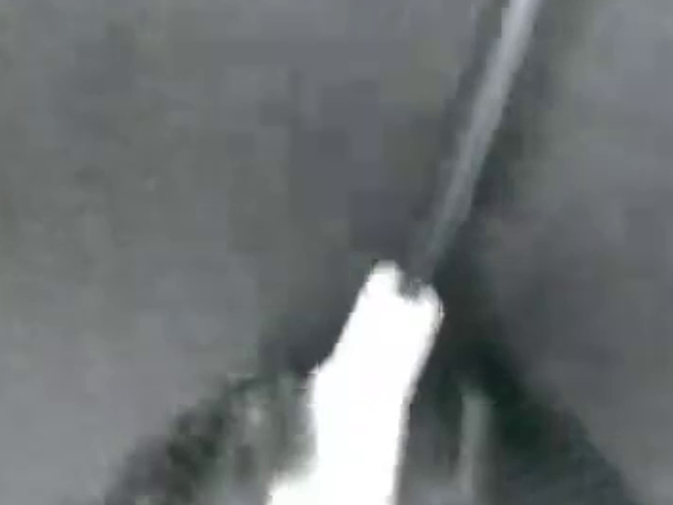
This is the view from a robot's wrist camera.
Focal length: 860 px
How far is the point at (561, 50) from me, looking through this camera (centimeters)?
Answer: About 8.6 cm.
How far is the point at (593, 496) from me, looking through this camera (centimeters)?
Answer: About 9.4 cm.
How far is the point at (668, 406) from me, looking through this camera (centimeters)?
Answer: About 11.1 cm.
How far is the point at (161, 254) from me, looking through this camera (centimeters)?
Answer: About 10.4 cm.
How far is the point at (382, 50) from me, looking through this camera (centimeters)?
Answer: About 8.7 cm.
